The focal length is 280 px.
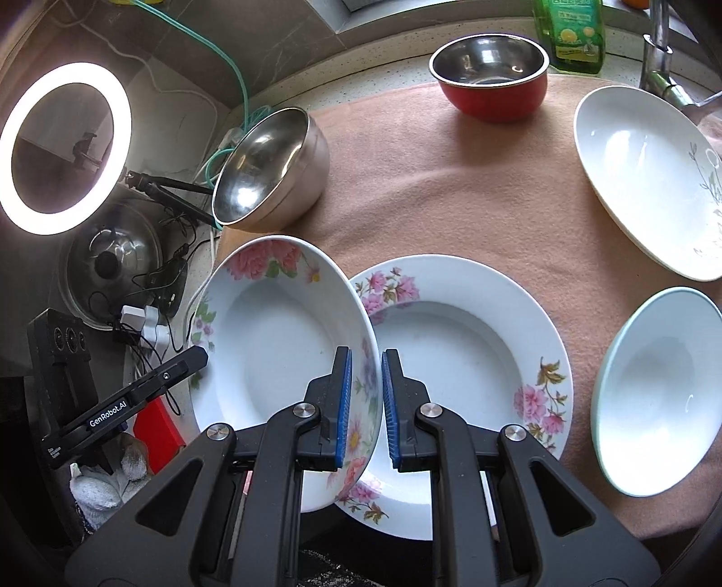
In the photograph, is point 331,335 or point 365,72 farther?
point 365,72

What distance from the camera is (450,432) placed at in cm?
6.7

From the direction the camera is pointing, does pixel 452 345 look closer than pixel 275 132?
Yes

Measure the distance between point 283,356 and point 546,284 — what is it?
0.180 m

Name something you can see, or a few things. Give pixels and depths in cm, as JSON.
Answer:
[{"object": "pink cloth", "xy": [452, 204], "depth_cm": 20.3}]

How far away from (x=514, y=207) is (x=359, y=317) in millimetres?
144

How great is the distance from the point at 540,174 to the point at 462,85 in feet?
0.294

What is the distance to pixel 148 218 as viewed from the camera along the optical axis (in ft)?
1.681

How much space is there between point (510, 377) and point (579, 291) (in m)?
0.074

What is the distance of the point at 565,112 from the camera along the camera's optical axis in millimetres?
163

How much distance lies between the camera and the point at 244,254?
0.175 meters

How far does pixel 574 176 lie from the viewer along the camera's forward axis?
15.4 cm

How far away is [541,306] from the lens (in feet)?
0.511

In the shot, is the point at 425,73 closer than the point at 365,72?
Yes

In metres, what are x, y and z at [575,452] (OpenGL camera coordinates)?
(0.138, -0.105, -0.117)

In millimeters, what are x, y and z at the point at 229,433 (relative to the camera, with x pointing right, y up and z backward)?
(-38, -41, -65)

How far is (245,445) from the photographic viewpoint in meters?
0.067

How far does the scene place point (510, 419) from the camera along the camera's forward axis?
13.9 centimetres
